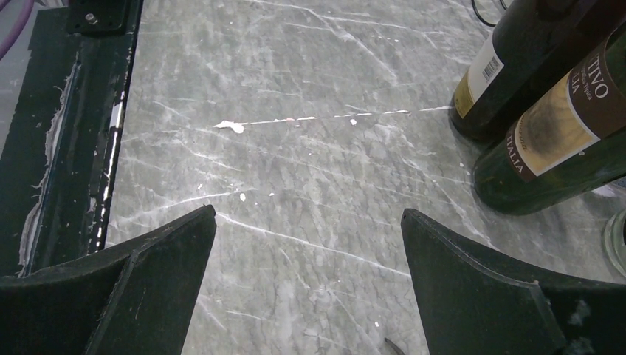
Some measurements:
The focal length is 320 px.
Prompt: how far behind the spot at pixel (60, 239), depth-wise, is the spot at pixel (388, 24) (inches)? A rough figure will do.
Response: It's 4 in farther away.

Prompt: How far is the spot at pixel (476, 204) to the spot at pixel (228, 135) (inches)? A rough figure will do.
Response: I get 10 in.

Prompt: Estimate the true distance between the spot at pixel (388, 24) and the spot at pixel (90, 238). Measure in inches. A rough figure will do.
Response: 16 in

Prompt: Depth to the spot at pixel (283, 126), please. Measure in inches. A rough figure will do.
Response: Its depth is about 14 in.

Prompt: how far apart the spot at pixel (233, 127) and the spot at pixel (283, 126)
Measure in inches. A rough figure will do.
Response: Around 2 in.

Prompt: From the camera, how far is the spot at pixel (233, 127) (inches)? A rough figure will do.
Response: 14 in or so.

